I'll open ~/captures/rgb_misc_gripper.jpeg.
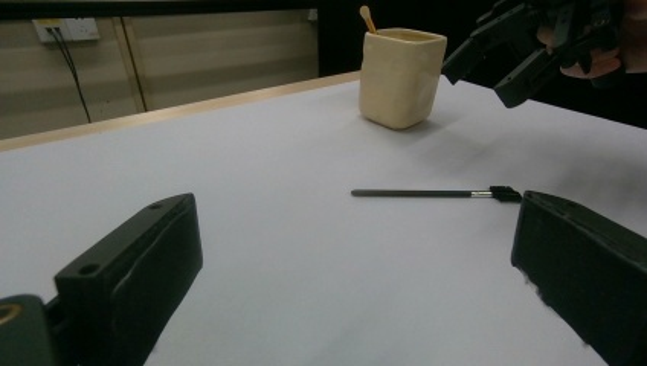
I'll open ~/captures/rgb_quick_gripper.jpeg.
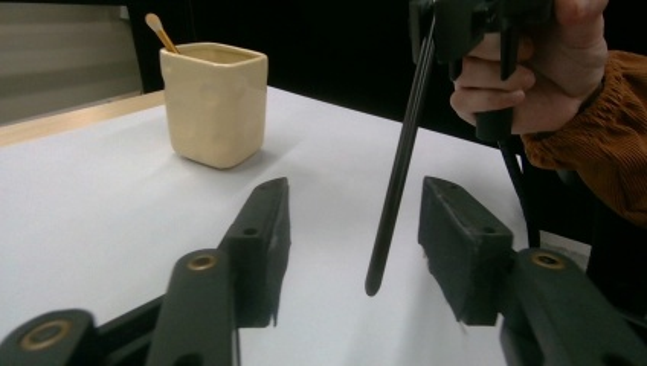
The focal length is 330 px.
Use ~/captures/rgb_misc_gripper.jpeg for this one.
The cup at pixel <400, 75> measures 4 inches across.
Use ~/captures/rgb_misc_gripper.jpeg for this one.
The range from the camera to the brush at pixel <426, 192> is 12 inches.
